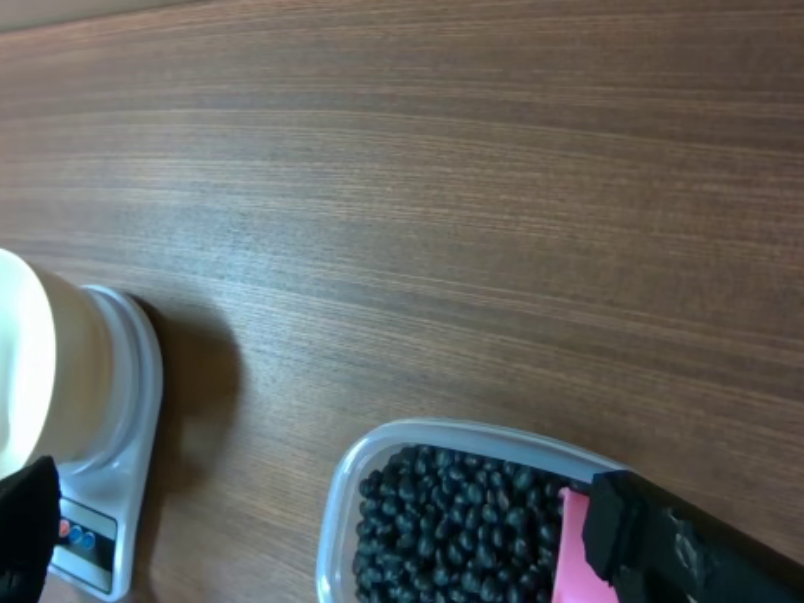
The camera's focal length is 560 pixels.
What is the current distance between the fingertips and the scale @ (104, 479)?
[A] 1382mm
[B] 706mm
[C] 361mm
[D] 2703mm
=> C
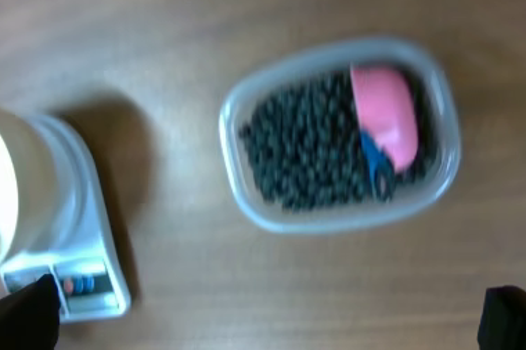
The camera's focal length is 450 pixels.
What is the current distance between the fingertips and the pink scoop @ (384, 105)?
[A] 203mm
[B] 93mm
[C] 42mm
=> A
